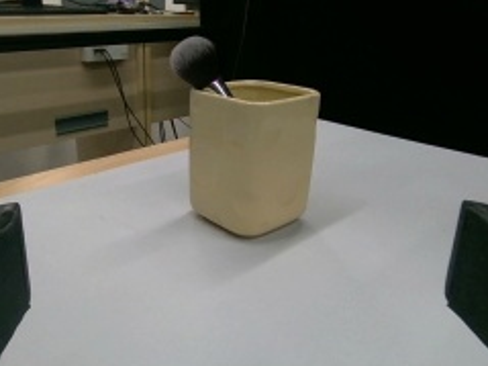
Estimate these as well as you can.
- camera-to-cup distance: 31.0 cm
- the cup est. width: 9.7 cm
